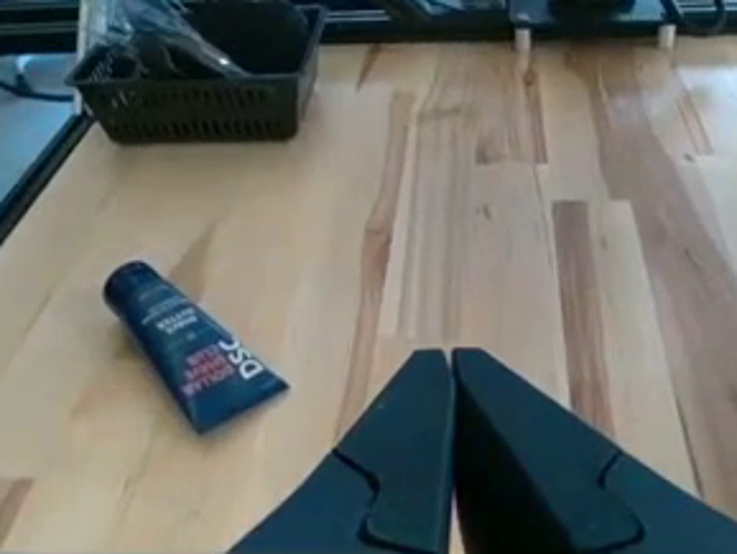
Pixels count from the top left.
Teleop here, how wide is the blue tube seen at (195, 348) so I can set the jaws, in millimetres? ~36 mm
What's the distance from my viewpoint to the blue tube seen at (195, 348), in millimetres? ~373 mm
